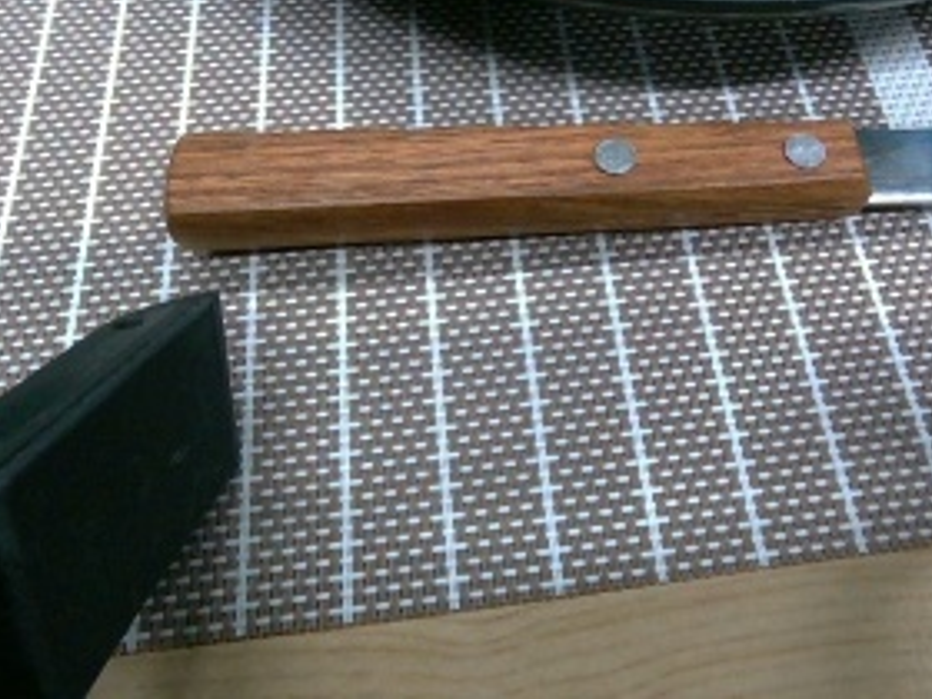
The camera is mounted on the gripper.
Before I do anything, I need to know how wide the wooden handle seen at (321, 188) is. -> To fit around the wooden handle seen at (321, 188), the fingers should spread 0.015 meters.
Quick one: depth of the wooden handle seen at (321, 188)? -> The distance between the lens and the wooden handle seen at (321, 188) is 0.098 meters.
I need the length of the wooden handle seen at (321, 188). -> The length of the wooden handle seen at (321, 188) is about 0.097 meters.
